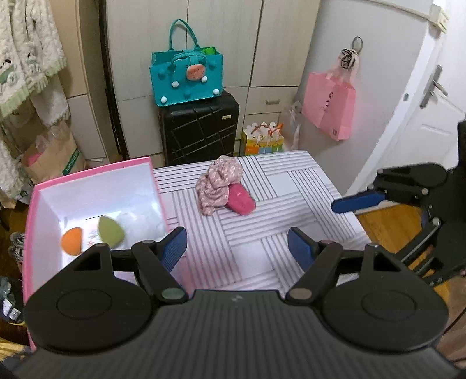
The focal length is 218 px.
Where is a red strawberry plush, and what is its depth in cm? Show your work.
Position in the image: (241, 200)
Opposite edges: (228, 188), (249, 214)
Span in the image = √((249 - 228)² + (214 - 188)²) = 33 px
Actual span ≈ 5.8 cm
Distance = focal length · actual span / span in the image = 218 · 5.8 / 33 = 38.3 cm
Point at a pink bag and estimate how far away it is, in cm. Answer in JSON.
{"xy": [328, 108], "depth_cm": 93.8}
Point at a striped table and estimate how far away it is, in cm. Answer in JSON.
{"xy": [261, 256], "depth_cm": 33.6}
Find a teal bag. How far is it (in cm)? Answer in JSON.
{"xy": [186, 79], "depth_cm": 79.1}
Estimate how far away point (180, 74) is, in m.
0.759
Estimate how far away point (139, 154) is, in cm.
116.2
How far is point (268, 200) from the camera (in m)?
0.418
